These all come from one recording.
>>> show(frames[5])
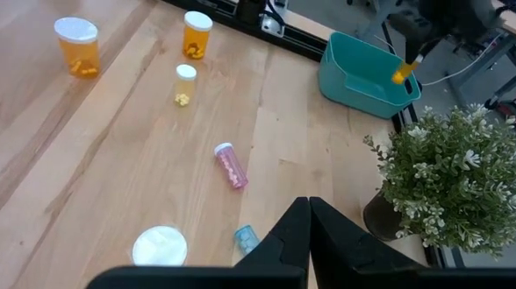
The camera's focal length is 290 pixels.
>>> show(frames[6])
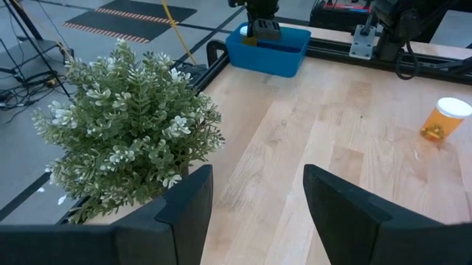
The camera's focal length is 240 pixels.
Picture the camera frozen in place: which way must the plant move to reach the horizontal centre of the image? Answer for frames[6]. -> Right
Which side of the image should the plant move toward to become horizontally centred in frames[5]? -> Left
